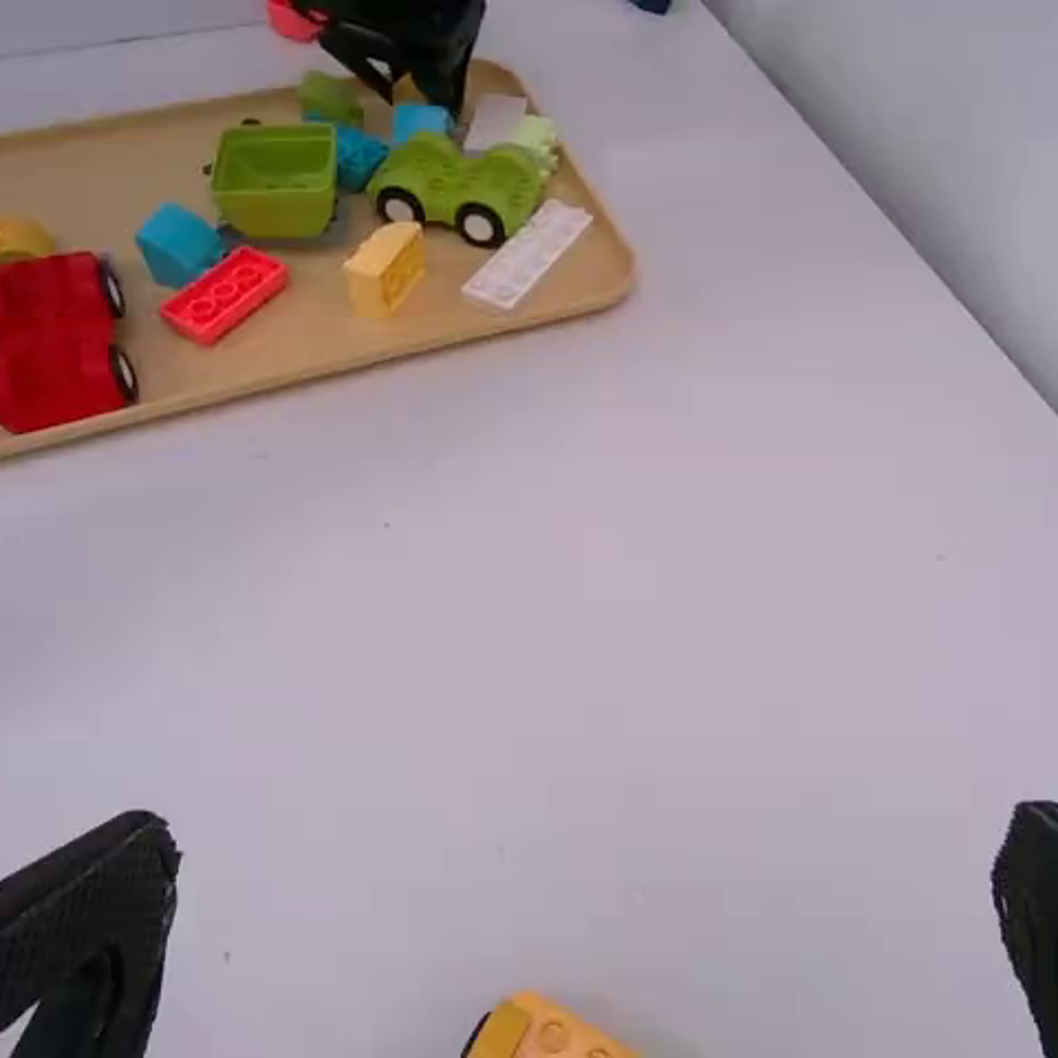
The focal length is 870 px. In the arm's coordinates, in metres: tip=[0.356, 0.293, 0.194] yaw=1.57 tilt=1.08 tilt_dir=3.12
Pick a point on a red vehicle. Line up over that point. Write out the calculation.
Red vehicle: pixel (38, 347)
Where the gripper would land: below the image
Error right in the image ~ -0.253 m
Error up in the image ~ 0.283 m
Image right, in the arm's axes = (cos(yaw), sin(yaw)) = (cos(1.57), sin(1.57)) = (0.001, 1.000)
Image up, in the arm's axes = (-sin(yaw), cos(yaw)) = (-1.000, 0.001)
Move = error right * image right + error up * image up = -0.253 * (0.001, 1.000) + 0.283 * (-1.000, 0.001) = (-0.283, -0.253) m
Goal = tip + move = (0.356, 0.293) + (-0.283, -0.253) = (0.073, 0.040) m
Distance to move = sqrt((-0.283)**2 + (-0.253)**2) = 0.380 m
Lined up already (within 0.02 m)? 0.380 >= 0.02, so no
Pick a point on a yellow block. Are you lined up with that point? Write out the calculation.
Yellow block: pixel (386, 265)
Where the gripper would land: below the image
Error right in the image ~ -0.098 m
Error up in the image ~ 0.351 m
Image right, in the arm's axes = (cos(yaw), sin(yaw)) = (cos(1.57), sin(1.57)) = (0.001, 1.000)
Image up, in the arm's axes = (-sin(yaw), cos(yaw)) = (-1.000, 0.001)
Move = error right * image right + error up * image up = -0.098 * (0.001, 1.000) + 0.351 * (-1.000, 0.001) = (-0.351, -0.098) m
Goal = tip + move = (0.356, 0.293) + (-0.351, -0.098) = (0.005, 0.195) m
Distance to move = sqrt((-0.351)**2 + (-0.098)**2) = 0.364 m
Lined up (within 0.02 m)? 0.364 >= 0.02, so no
